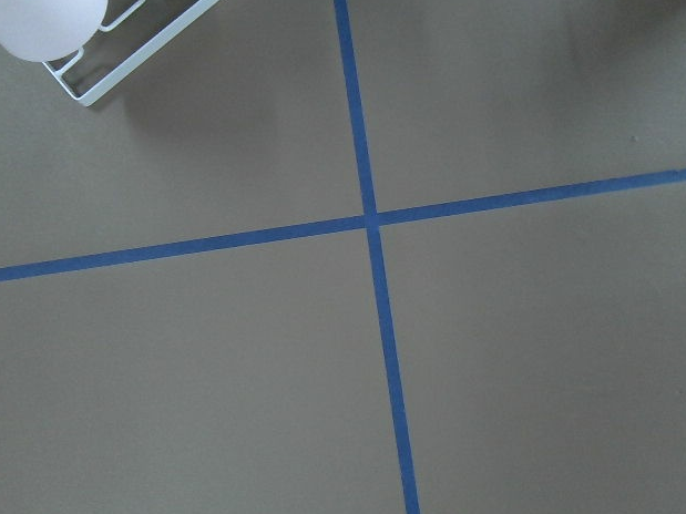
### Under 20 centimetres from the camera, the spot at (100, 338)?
no

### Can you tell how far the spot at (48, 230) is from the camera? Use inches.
approximately 15.5 inches

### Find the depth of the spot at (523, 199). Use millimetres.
approximately 389 millimetres

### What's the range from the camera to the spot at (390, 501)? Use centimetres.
approximately 37.4 centimetres

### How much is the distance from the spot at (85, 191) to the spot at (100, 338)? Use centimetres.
approximately 11.3 centimetres

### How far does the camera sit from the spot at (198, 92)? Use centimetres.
approximately 39.9 centimetres

